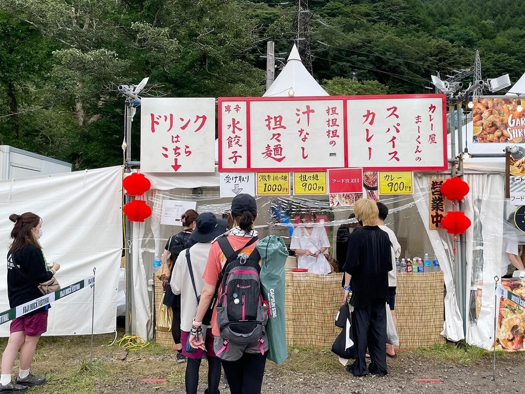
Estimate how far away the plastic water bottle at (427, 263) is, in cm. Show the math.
Endpoints: (426, 253), (427, 271)
Real size ≈ 22.1 cm
Size in the image = √((427 - 426)² + (271 - 253)²) = 18 px
Focal length ≈ 400 px
Depth = focal length × real size / size in the image = 400 × 22.1 / 18 = 491.1 cm
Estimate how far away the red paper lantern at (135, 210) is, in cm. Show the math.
Endpoints: (123, 210), (151, 210)
Real size ≈ 33.3 cm
Size in the image = 151 - 123 = 28 px
Depth = focal length × real size / size in the image = 400 × 33.3 / 28 = 475.7 cm
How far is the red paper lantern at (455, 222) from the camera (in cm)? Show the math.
Endpoints: (440, 222), (471, 222)
Real size ≈ 34.0 cm
Size in the image = 471 - 440 = 31 px
Depth = focal length × real size / size in the image = 400 × 34.0 / 31 = 438.7 cm
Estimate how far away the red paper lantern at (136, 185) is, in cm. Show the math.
Endpoints: (122, 184), (151, 184)
Real size ≈ 33.5 cm
Size in the image = 151 - 122 = 29 px
Depth = focal length × real size / size in the image = 400 × 33.5 / 29 = 462.1 cm
